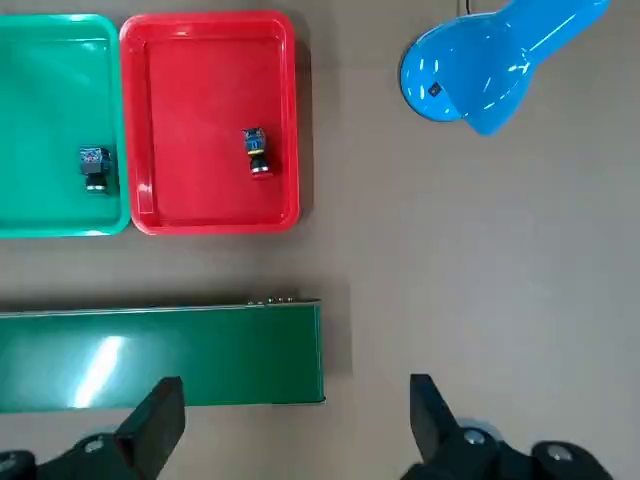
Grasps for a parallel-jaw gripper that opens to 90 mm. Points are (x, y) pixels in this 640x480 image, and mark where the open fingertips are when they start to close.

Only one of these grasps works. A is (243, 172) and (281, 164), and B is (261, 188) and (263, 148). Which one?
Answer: A

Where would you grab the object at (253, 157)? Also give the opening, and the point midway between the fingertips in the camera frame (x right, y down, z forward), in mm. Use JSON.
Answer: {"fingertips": [[244, 157], [274, 152]], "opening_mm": 49, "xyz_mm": [-98, -137, 612]}

